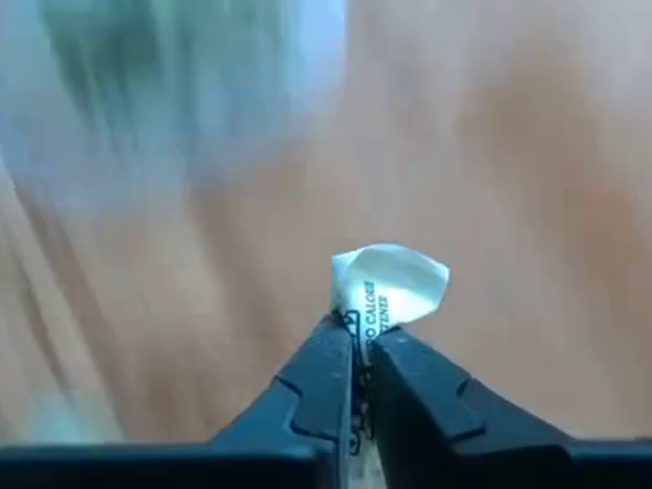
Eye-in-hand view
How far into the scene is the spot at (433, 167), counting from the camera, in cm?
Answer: 15.1
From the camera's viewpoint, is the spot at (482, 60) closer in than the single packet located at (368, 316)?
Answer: No
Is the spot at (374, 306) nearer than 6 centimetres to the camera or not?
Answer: No
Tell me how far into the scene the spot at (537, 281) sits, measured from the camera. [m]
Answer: 0.146
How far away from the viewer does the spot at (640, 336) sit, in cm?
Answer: 14.3
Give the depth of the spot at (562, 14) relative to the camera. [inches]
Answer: 6.0
